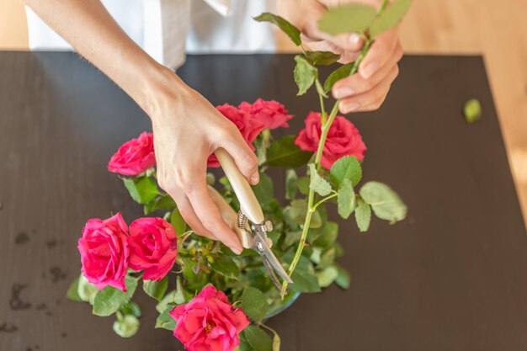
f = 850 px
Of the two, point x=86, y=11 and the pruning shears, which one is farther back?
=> point x=86, y=11
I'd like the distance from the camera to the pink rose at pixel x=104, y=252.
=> 0.862 m
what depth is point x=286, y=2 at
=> 1.026 m
